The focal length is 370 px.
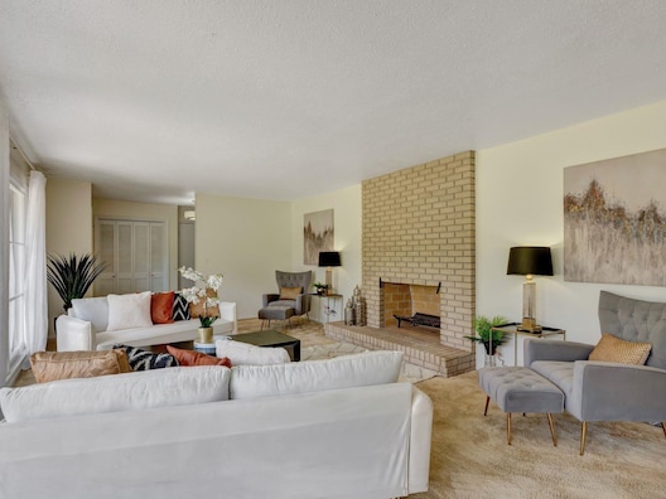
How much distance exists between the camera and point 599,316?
2.88 metres

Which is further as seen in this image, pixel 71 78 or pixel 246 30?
pixel 71 78

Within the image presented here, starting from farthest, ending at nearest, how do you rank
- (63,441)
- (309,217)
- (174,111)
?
1. (309,217)
2. (174,111)
3. (63,441)

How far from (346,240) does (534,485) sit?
4533 millimetres

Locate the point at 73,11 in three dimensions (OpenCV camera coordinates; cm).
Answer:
(-120, -110, 176)

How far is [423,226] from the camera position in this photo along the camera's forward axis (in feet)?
15.3

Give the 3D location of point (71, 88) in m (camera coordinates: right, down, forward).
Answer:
(-1.78, -1.09, 2.56)

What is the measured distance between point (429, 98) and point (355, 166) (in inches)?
84.9

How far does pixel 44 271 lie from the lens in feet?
14.7

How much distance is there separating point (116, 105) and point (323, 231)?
424 centimetres

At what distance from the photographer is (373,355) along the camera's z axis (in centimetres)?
186

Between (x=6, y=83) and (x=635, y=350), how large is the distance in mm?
4549

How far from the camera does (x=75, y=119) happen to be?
10.3 ft

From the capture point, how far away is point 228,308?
4.67 meters

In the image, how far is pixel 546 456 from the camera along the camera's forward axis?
2295mm

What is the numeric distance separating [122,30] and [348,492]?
2.49 m

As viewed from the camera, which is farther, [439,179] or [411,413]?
[439,179]

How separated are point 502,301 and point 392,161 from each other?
2059 mm

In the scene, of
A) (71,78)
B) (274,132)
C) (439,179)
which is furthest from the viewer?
(439,179)

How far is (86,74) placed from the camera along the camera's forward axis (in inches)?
93.1

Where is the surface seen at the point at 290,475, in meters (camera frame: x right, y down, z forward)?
(-0.18, 0.98, 1.59)

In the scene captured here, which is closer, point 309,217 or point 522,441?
point 522,441

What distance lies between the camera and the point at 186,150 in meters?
4.08
